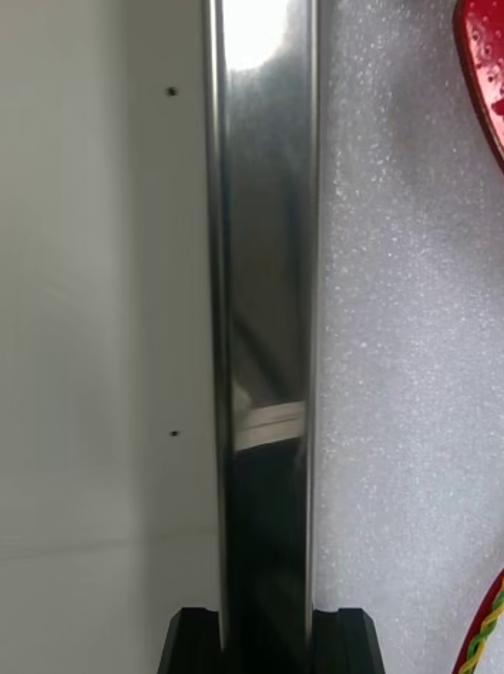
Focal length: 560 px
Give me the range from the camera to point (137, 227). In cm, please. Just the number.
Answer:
10.3
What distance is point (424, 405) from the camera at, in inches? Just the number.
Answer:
4.7
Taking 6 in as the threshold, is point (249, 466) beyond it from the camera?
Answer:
Nope.
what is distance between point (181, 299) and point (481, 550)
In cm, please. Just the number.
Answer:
9.5
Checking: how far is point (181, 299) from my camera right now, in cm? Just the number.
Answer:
10.7
